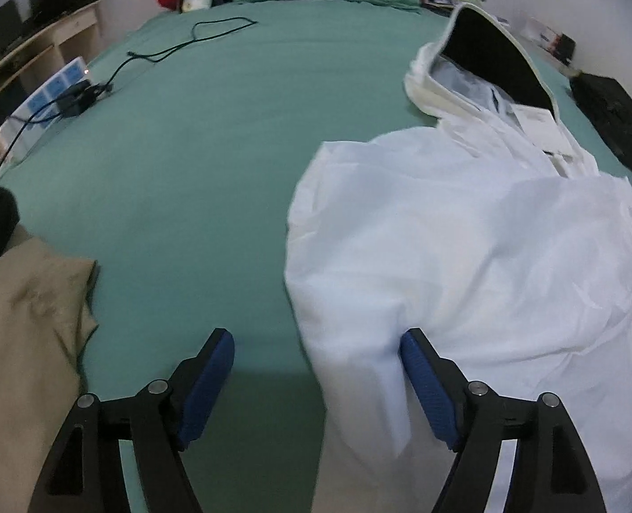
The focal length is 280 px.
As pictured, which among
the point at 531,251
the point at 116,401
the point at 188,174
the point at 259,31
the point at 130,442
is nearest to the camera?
the point at 116,401

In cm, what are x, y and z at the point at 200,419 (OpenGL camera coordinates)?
(-3.8, -5.4, -7.4)

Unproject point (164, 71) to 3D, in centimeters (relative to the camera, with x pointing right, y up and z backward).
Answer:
(-20.6, 25.2, -26.8)

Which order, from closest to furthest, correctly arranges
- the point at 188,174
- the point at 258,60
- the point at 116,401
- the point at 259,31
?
the point at 116,401 → the point at 188,174 → the point at 258,60 → the point at 259,31

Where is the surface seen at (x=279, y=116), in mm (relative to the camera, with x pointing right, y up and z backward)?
(-29, 110, -196)

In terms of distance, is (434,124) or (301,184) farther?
(434,124)

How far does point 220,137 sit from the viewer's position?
182 millimetres

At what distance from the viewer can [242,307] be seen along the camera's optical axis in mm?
122

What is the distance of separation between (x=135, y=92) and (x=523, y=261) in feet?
1.369

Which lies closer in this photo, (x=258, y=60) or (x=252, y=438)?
(x=252, y=438)

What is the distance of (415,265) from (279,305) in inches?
2.58

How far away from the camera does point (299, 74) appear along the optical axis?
23.9cm

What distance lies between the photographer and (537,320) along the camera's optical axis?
10.9 centimetres

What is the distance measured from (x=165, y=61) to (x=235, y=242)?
380 mm

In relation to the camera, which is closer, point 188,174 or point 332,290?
point 332,290

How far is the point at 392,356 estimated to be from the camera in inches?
4.12

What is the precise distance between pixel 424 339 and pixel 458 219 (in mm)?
74

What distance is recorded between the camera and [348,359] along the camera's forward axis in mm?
101

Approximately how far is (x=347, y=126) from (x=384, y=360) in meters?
0.165

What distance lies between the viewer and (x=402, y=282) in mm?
118

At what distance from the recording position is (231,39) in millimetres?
324

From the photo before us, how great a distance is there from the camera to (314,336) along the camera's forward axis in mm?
106

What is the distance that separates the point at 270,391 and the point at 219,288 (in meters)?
0.054
